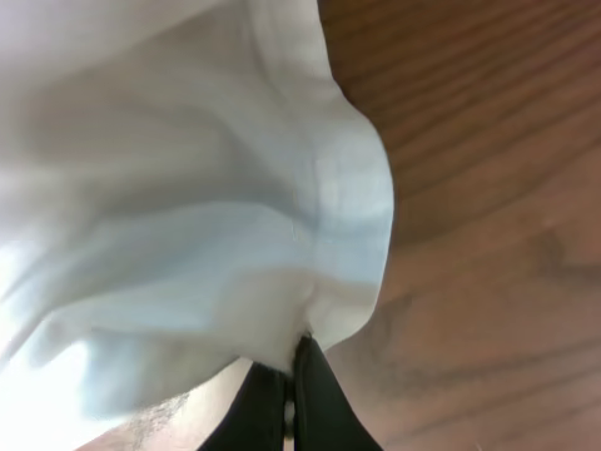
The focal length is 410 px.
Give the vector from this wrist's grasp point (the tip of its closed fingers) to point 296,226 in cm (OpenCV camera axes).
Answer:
(0.2, -3.4, 1.5)

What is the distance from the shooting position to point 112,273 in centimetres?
10.0

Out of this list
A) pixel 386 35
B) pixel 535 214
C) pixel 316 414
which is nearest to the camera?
pixel 316 414

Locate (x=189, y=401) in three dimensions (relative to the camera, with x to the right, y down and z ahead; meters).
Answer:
(-0.034, 0.053, 0.122)

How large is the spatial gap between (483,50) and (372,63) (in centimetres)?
3.6

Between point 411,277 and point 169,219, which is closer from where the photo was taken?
point 169,219

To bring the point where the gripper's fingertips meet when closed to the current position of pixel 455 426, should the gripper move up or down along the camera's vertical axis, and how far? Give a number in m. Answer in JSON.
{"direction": "down", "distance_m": 0.040}

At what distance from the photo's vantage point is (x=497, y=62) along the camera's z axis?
0.123m

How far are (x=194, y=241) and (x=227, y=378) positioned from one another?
0.046 metres

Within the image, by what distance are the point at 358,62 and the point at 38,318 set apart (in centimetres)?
10.8

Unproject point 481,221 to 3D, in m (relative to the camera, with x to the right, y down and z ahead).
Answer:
(0.059, -0.001, 0.135)

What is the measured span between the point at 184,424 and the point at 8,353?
54 millimetres

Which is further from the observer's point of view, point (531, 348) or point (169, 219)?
point (531, 348)

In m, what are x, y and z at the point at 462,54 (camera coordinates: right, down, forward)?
(0.048, -0.050, 0.120)

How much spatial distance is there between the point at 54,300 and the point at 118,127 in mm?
46

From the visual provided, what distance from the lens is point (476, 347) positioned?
0.480 ft

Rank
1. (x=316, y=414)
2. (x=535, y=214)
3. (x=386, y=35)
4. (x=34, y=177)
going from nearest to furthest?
(x=316, y=414) < (x=34, y=177) < (x=386, y=35) < (x=535, y=214)

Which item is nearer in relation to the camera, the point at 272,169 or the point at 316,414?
the point at 316,414

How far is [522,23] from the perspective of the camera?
0.402 feet

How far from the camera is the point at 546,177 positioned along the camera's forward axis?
137 millimetres

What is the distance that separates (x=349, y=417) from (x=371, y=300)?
70 mm

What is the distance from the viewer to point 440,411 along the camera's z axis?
0.149 meters

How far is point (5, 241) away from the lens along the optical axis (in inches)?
3.73

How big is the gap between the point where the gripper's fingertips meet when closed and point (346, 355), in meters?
0.044

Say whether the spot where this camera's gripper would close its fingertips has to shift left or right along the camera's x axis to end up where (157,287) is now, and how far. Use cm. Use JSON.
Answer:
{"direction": "left", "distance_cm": 3.3}

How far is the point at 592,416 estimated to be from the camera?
0.170m

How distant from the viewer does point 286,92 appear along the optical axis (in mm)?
104
